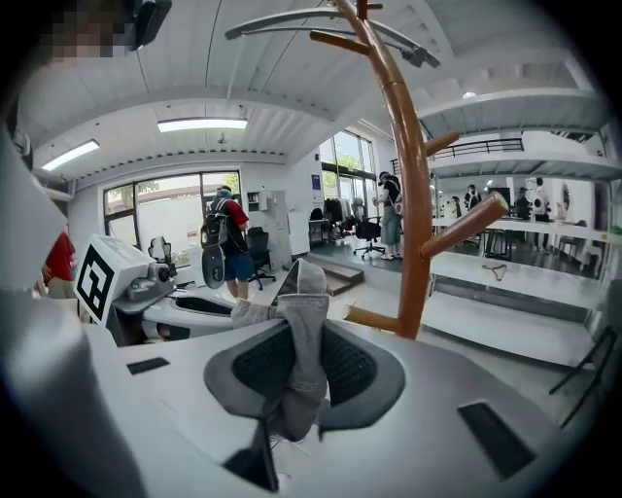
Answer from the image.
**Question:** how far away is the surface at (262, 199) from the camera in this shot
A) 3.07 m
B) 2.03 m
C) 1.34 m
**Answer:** A)

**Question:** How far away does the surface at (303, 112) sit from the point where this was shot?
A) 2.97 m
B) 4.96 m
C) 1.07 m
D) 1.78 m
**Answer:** D)

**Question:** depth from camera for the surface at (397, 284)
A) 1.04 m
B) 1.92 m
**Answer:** B)

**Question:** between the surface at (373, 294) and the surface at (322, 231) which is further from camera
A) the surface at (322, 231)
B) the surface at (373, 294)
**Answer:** A)

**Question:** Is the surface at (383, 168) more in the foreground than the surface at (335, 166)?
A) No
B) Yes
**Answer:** A)

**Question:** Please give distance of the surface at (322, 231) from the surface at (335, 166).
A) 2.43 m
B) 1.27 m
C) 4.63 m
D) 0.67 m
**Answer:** A)

